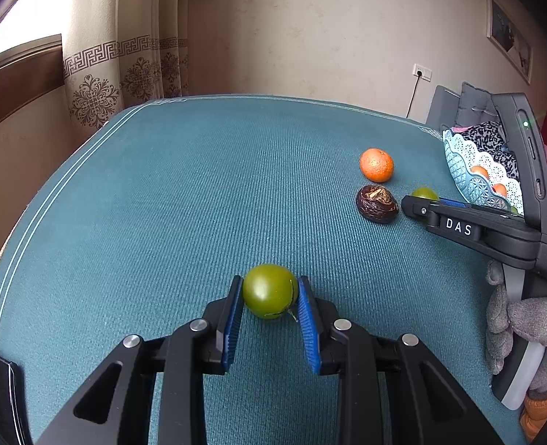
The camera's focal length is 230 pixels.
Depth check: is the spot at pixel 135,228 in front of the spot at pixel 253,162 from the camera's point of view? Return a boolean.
true
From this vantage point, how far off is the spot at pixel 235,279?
4.4 inches
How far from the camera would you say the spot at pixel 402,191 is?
9.0 inches
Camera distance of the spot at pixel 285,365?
4.2 inches
